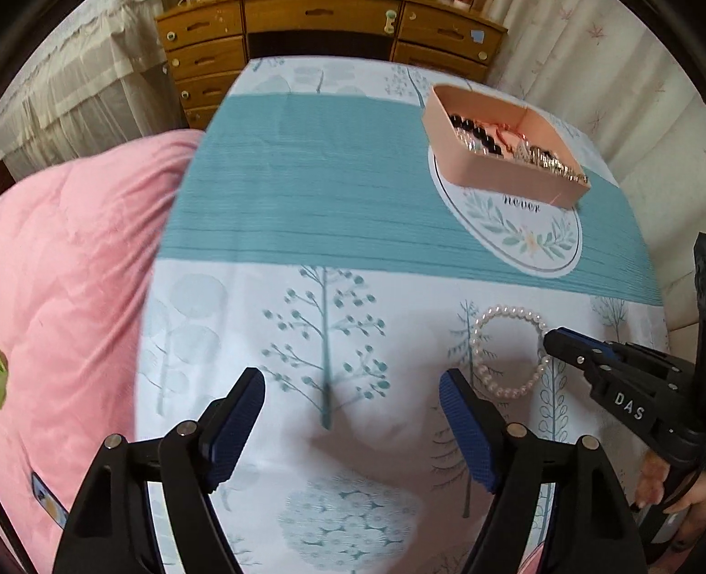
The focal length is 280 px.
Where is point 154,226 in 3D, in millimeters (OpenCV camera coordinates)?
(-314, -100, 358)

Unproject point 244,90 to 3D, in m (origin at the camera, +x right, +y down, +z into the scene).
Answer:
(-0.136, -0.251, 0.272)

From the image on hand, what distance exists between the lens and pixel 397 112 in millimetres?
273

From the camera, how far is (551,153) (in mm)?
252

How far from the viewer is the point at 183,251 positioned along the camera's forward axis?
18.9 cm

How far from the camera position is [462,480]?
15.0 centimetres

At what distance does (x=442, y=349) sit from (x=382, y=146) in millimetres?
192

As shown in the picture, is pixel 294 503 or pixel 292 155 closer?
pixel 294 503

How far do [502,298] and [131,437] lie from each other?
0.467 metres

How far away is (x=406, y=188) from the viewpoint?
0.752 ft

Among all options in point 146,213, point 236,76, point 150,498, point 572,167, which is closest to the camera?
point 150,498

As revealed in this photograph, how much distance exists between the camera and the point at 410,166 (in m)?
0.240

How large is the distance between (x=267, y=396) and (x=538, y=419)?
0.672 feet

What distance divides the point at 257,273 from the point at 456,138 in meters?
0.193

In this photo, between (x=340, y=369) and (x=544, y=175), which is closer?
(x=340, y=369)

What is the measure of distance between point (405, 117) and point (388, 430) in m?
0.306

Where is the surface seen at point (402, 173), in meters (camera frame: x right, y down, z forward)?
(0.045, -0.102, 0.236)

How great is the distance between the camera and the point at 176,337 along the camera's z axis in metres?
0.166

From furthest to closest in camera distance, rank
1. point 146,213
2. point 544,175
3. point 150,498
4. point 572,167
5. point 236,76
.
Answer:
point 236,76, point 146,213, point 572,167, point 544,175, point 150,498

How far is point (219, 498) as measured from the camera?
0.427ft

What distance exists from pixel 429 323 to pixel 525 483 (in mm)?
142

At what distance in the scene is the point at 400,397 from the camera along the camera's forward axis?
16.8 cm

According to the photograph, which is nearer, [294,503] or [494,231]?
[294,503]
